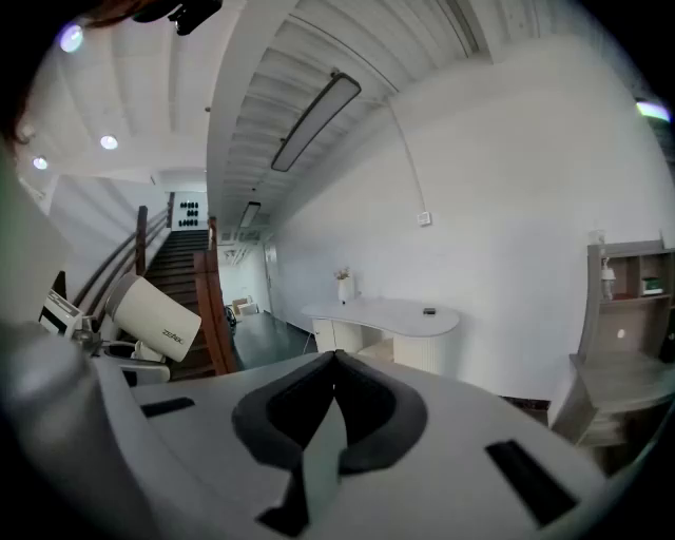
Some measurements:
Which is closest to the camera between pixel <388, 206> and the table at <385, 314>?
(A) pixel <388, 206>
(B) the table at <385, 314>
(B) the table at <385, 314>
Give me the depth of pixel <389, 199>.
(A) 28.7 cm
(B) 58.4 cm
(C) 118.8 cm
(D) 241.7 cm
(C) 118.8 cm
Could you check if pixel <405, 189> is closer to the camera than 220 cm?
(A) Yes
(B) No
(A) Yes
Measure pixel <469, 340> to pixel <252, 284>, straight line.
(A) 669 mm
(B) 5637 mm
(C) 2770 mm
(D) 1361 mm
(B) 5637 mm
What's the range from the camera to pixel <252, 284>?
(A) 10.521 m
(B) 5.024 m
(B) 5.024 m
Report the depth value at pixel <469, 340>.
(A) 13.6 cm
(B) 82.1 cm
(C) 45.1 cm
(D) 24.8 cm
(B) 82.1 cm
